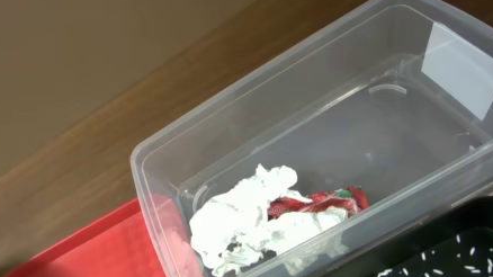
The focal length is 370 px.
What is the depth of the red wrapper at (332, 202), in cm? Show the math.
Real span ~ 9.1 cm
Edges: (270, 204), (367, 201)
Apparent span = sqrt((367 - 270)**2 + (204 - 201)**2) = 97 px
Distance = focal length * real span / apparent span = 370 * 9.1 / 97 = 34.7 cm
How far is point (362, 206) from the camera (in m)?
0.347
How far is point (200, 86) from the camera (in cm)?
54.2
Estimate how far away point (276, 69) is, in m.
0.365
